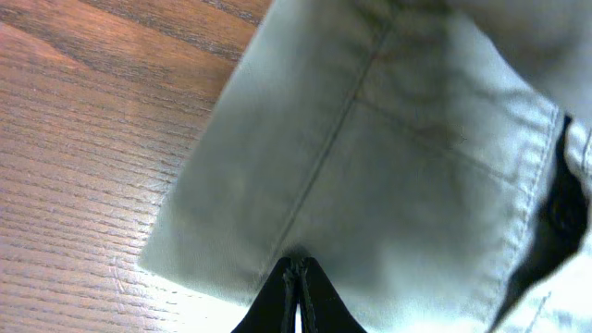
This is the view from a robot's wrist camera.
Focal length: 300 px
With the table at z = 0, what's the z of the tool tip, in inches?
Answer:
1.1
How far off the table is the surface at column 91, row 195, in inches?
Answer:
0.0
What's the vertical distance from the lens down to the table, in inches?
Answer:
4.5
